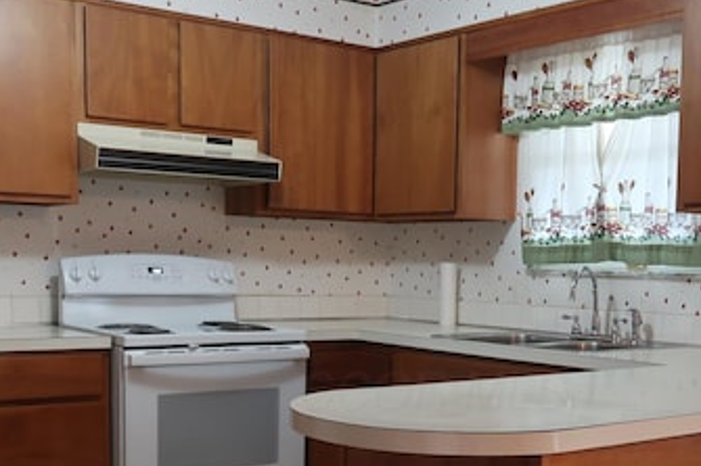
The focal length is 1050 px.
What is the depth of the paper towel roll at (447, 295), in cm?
466.4
